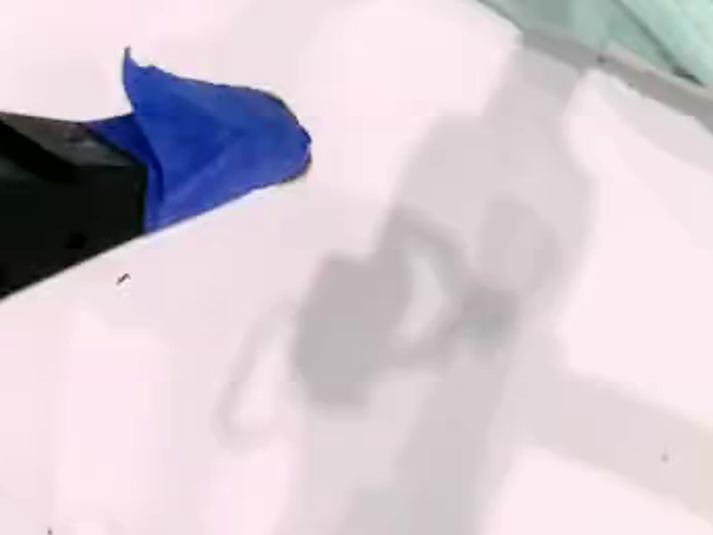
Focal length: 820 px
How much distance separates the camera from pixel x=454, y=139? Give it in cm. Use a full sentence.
The camera sees pixel x=454, y=139 at a depth of 17.2 cm.
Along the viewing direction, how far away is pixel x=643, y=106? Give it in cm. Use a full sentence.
The z-distance from the camera to pixel x=643, y=106 is 15.4 cm.
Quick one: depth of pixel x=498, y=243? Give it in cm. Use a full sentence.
From the viewpoint of this photo, pixel x=498, y=243 is 17.1 cm away.
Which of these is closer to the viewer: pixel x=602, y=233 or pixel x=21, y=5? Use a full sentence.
Looking at pixel x=602, y=233 and pixel x=21, y=5, the camera sits closer to pixel x=602, y=233.
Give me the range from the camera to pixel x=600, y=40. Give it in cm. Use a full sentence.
Pixel x=600, y=40 appears at a camera distance of 14.9 cm.
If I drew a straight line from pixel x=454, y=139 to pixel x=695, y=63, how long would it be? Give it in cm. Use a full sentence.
A string stretched from pixel x=454, y=139 to pixel x=695, y=63 would measure 5.1 cm.
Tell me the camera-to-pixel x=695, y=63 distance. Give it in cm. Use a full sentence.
The distance from the camera to pixel x=695, y=63 is 13.8 cm.
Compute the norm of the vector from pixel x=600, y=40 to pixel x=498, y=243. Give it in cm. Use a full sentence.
Pixel x=600, y=40 and pixel x=498, y=243 are 4.6 cm apart.
